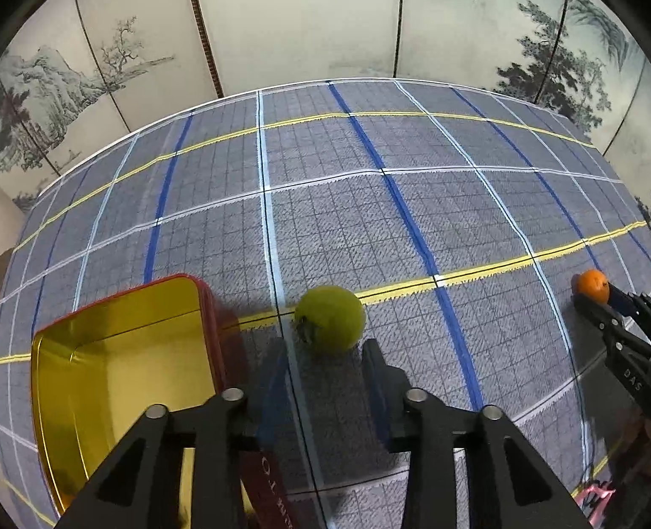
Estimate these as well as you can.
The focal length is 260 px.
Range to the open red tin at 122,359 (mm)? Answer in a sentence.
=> Looking through the camera, the open red tin at 122,359 is about 137 millimetres away.
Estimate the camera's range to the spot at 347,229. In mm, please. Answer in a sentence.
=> Relative to the camera, the spot at 347,229 sits at a depth of 184 millimetres.
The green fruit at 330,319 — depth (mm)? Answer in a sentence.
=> Along the camera's viewing axis, the green fruit at 330,319 is 118 millimetres out.
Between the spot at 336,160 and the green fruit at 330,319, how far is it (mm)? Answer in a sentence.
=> The distance from the green fruit at 330,319 to the spot at 336,160 is 158 millimetres.
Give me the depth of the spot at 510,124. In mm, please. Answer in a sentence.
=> The distance between the camera and the spot at 510,124 comes out to 281 millimetres.
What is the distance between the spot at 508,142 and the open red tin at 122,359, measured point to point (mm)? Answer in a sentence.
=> Between the spot at 508,142 and the open red tin at 122,359, the distance is 465 millimetres.
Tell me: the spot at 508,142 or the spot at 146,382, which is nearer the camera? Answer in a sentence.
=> Comparing the spot at 508,142 with the spot at 146,382, the nearer to the camera is the spot at 146,382.
